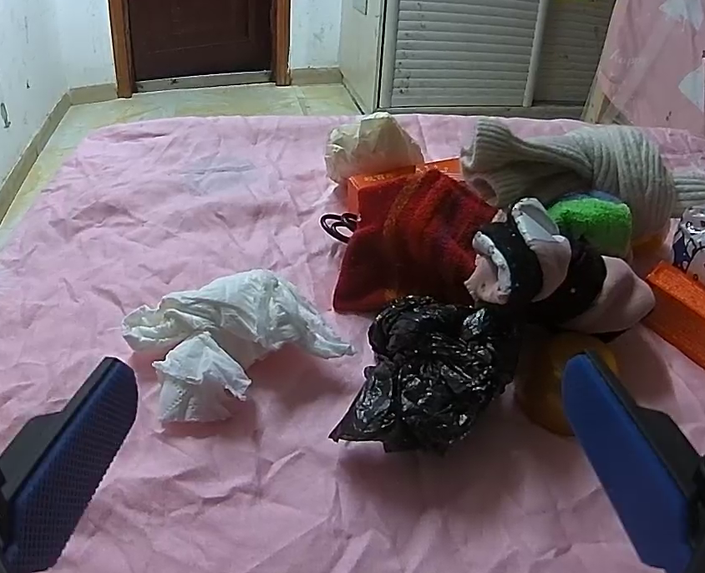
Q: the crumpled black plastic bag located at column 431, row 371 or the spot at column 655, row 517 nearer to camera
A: The spot at column 655, row 517 sits closer.
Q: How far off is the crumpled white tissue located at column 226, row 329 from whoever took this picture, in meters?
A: Looks like 0.186 meters.
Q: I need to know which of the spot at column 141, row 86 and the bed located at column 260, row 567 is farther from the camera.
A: the spot at column 141, row 86
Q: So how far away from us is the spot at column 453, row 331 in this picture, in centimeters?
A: It's about 17.7 centimeters away.
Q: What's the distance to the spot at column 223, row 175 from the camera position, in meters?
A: The depth is 0.304 meters.
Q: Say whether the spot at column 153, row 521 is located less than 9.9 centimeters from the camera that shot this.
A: nope
